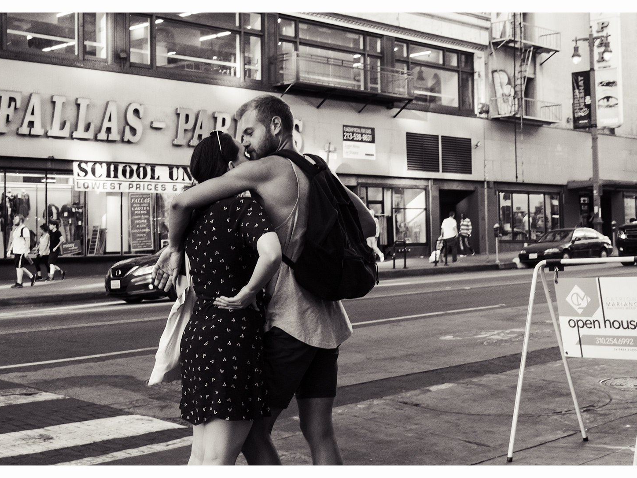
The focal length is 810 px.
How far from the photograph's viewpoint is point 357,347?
9418mm

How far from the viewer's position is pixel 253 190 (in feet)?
11.4

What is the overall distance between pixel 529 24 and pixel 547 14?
125 inches

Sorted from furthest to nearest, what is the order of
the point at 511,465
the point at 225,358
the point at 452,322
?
1. the point at 452,322
2. the point at 511,465
3. the point at 225,358

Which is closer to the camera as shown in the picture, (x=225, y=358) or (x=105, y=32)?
(x=225, y=358)

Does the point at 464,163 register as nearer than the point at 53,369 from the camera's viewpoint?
No

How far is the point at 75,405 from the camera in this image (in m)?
6.66

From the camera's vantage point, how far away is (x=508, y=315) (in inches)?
479

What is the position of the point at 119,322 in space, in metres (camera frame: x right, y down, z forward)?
(-3.06, 1.28, 12.51)

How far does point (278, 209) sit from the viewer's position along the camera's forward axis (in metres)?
3.50

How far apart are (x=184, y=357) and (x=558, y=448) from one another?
2.83 meters

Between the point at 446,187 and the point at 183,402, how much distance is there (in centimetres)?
3231

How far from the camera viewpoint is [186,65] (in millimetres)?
27075

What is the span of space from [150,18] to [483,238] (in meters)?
17.9

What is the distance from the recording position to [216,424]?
333 centimetres

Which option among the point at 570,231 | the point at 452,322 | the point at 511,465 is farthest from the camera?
the point at 570,231

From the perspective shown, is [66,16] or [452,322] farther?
[66,16]

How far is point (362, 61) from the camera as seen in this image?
3214 centimetres

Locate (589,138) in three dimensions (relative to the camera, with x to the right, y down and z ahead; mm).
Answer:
(14089, -5223, 41930)

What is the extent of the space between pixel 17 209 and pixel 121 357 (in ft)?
51.5

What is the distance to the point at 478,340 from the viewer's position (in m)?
9.79

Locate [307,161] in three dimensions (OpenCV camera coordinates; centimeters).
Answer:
(-5, -34, 356)

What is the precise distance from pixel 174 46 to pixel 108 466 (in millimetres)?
23770
